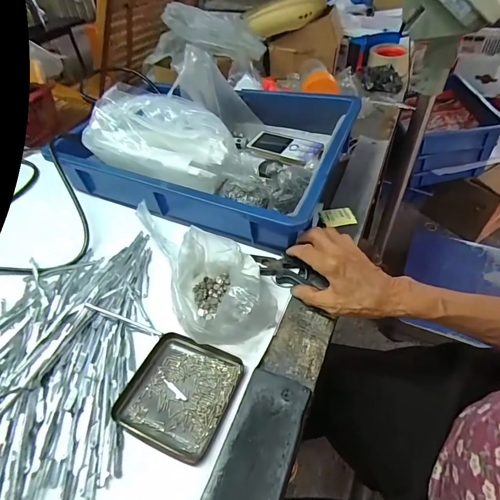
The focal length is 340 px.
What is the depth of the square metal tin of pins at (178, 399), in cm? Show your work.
Endpoints: (211, 346), (158, 450)
Physical span ≈ 11.1 cm
Span in the image = √((211 − 158)² + (450 − 346)²) = 117 px
Distance from the camera = focal length × physical span ÷ span in the image = 340 × 11.1 ÷ 117 = 32.3 cm
